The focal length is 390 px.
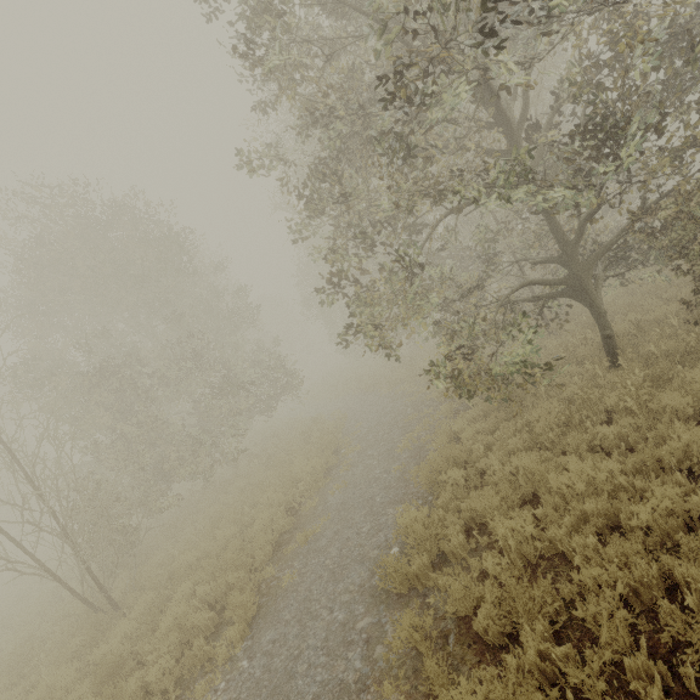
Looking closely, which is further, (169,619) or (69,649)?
(69,649)

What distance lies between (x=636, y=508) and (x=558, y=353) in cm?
721

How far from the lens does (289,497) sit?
1138cm

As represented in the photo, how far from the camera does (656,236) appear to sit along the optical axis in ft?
23.9

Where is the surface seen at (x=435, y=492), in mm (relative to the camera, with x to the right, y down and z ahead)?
(1720, 2878, 7705)

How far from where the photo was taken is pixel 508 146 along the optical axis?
8374 mm

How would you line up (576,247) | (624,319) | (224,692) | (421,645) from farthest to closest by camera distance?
(624,319), (576,247), (224,692), (421,645)

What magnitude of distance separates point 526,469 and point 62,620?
1331cm

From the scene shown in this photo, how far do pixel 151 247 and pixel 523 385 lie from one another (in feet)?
51.4

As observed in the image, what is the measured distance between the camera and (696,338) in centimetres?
715

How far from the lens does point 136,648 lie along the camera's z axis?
7.42 metres

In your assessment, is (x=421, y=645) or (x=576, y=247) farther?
(x=576, y=247)

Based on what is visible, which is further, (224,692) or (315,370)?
(315,370)

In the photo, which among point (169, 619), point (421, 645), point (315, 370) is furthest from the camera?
point (315, 370)

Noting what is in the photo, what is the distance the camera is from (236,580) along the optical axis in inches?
327

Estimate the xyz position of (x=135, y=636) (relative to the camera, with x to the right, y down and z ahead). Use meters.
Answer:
(-4.59, 6.14, 8.22)

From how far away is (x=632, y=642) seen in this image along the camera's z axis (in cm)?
347

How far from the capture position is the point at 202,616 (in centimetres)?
730

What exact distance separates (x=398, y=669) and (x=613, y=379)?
6.38 m

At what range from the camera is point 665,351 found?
25.8 ft

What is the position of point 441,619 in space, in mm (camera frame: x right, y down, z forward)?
(1184, 3480, 4909)

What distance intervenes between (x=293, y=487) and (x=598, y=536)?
8934mm

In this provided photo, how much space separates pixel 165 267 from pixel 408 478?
1287cm
